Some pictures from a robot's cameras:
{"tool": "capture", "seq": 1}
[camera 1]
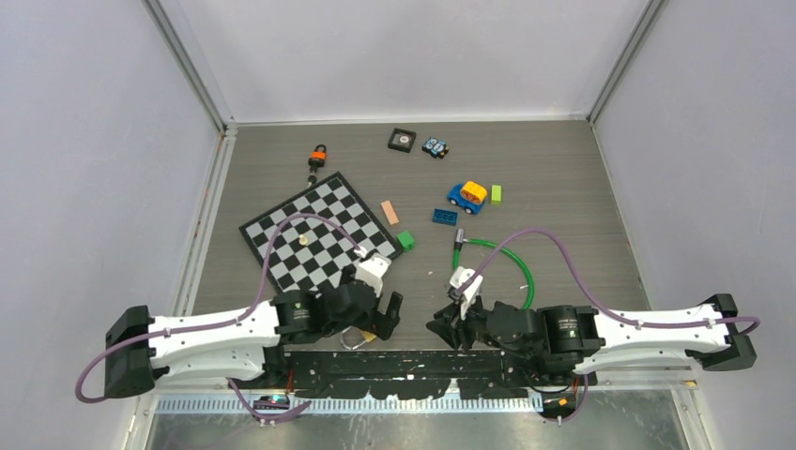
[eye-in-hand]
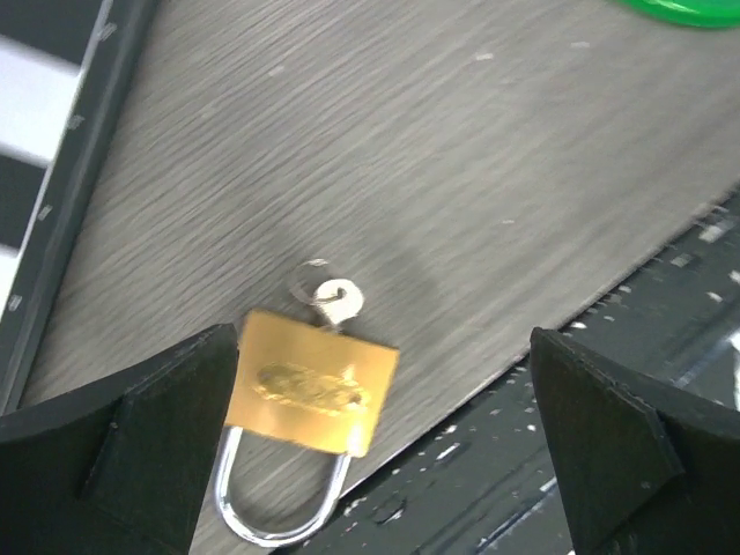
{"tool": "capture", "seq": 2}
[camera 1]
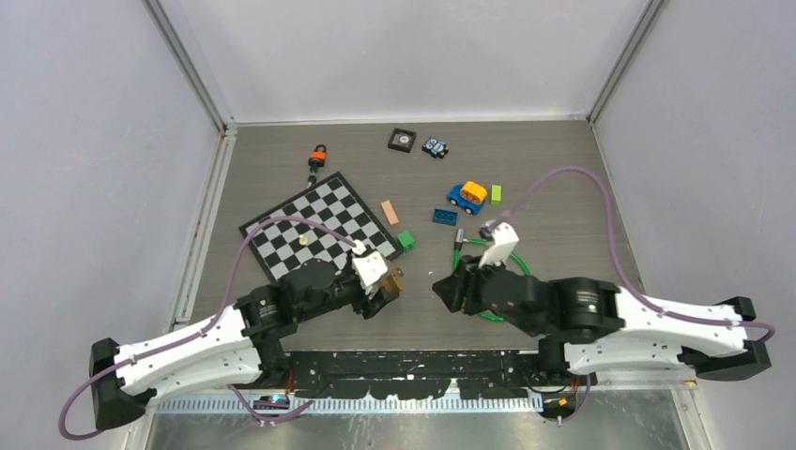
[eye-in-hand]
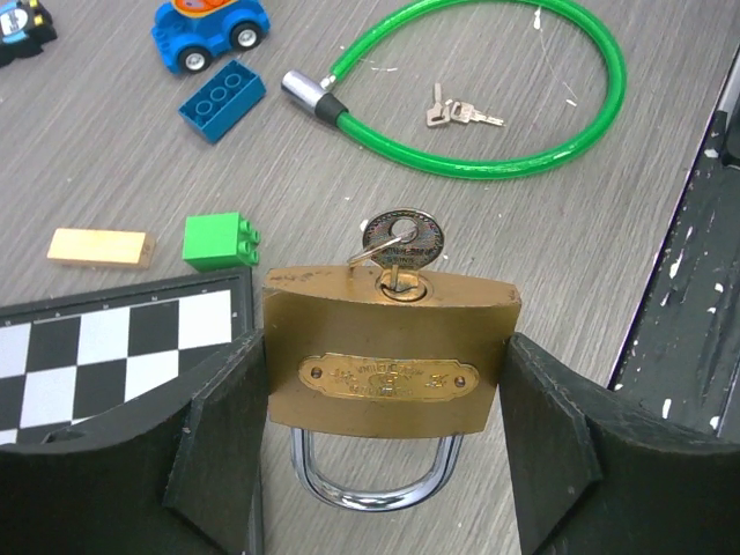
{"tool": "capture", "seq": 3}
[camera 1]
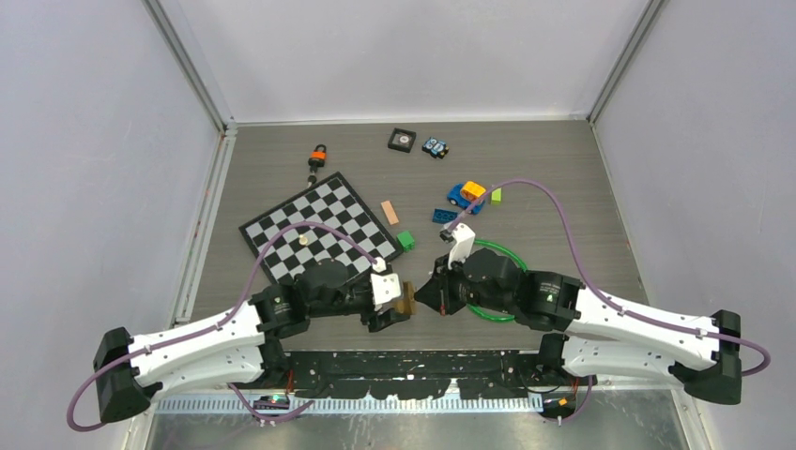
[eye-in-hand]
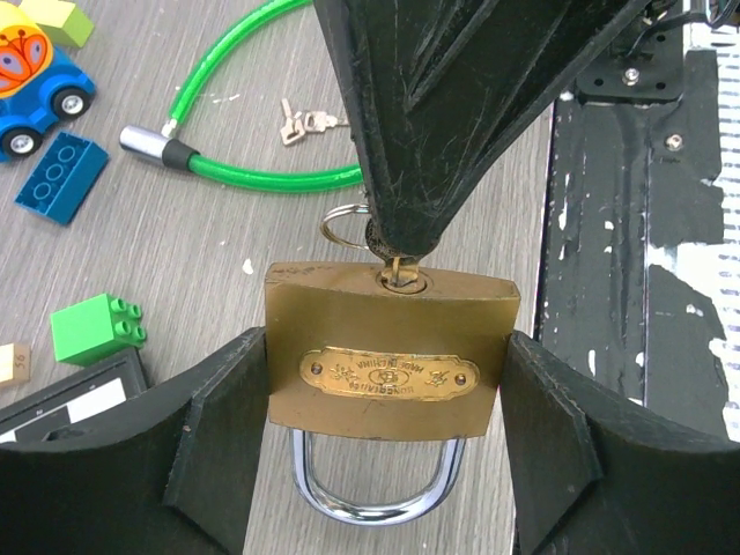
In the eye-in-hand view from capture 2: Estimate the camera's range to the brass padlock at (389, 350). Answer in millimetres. 130
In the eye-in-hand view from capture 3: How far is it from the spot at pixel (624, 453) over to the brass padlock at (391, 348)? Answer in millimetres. 73
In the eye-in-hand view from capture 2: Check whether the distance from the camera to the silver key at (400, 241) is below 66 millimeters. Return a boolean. false
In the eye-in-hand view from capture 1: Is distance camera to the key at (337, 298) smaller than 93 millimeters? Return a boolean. false
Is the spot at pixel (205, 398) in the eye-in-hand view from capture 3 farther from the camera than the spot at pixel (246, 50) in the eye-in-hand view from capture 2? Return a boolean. false
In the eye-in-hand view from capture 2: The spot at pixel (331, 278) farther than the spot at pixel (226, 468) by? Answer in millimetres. 25
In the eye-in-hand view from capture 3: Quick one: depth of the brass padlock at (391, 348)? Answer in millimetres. 131
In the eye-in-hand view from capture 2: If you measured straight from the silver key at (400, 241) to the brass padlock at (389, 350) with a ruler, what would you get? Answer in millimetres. 29
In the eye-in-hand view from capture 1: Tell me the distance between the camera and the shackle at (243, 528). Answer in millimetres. 223
